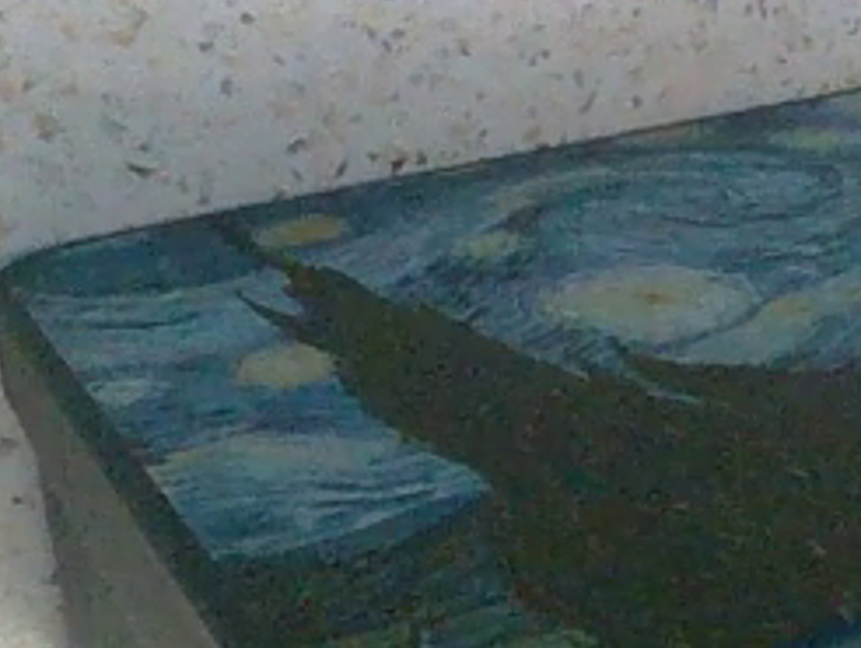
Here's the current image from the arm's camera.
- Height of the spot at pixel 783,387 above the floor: 96 mm
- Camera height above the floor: 188 mm
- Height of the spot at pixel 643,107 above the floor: 0 mm
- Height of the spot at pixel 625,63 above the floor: 0 mm
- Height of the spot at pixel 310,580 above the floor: 102 mm
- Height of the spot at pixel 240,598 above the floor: 100 mm
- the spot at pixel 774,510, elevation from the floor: 113 mm
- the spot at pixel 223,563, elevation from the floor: 95 mm
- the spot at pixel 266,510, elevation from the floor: 89 mm
